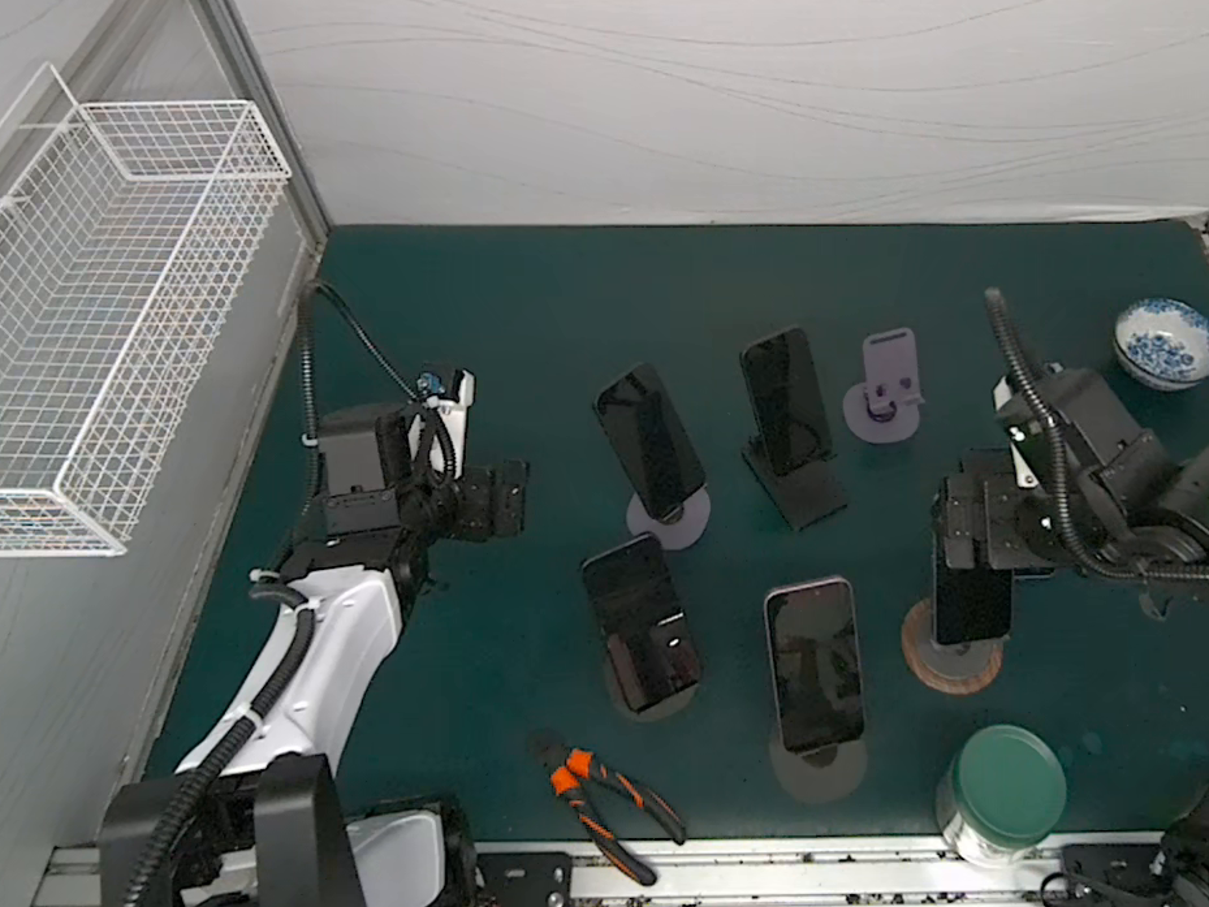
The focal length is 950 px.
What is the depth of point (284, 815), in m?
0.416
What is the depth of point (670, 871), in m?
0.778
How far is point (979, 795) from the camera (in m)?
0.709
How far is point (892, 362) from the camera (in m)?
0.996
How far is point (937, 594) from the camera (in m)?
0.807
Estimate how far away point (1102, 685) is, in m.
0.865
